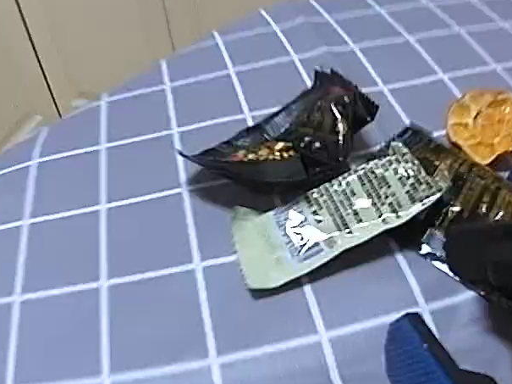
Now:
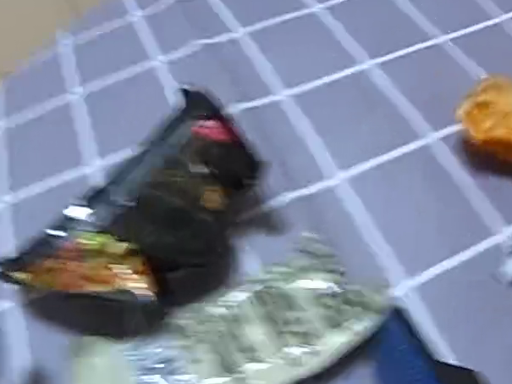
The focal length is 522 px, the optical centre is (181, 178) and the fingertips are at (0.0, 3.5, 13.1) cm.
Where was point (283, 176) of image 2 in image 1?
[379, 131]
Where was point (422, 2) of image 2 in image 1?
[485, 43]
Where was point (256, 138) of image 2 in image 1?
[373, 100]
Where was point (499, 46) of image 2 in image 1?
out of view
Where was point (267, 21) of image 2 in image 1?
[373, 42]
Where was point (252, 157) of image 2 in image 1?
[374, 105]
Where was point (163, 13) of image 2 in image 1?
[296, 28]
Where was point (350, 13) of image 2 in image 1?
[432, 44]
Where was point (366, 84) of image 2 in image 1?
[441, 87]
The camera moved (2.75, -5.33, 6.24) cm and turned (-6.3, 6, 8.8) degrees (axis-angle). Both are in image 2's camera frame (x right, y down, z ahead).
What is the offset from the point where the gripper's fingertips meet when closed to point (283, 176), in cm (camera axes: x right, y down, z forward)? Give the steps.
Same point in image 1: (379, 131)
Lens distortion: significant, but it mostly cancels in the depth
With the camera's turn undone = (379, 131) rotated by (6.3, -6, -8.8) degrees = (308, 50)
Shift in y = 50 - 176 = -126 px
Pixels from centre = 50 - 178 = -128 px
Depth = (focal length * move down - pixels from centre * move ahead) / shift = (522 * (-5.33) - (-128) * 6.24) / (-126) = (-2782.26 - (-798.72)) / (-126) = -1983.54 / (-126) = 15.7 cm
Right of the camera = (x - centre x) * depth / focal length = (283 - 181) * 15.7 / 522 = 3.1 cm
Down from the camera = (y - centre y) * depth / focal length = (176 - 178) * 15.7 / 522 = -0.1 cm
Offset = (right, down, depth) - fingertips = (3.1, -0.1, 15.7) - (0.0, 3.5, 13.1) = (3.1, -3.6, 2.6) cm
If I closed now, would that point be between the fingertips? no
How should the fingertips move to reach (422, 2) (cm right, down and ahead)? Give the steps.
Same point in image 1: (485, 43)
Lens distortion: too large to triangulate
Depth by eye ≈ 19.0 cm
Right of the camera ≈ 9.9 cm
Down from the camera ≈ -7.2 cm
Offset = (right, down, depth) - fingertips = (9.9, -7.2, 19.0) - (0.0, 3.5, 13.1) = (9.9, -10.7, 5.9) cm
If I closed now, would that point be between the fingertips? no
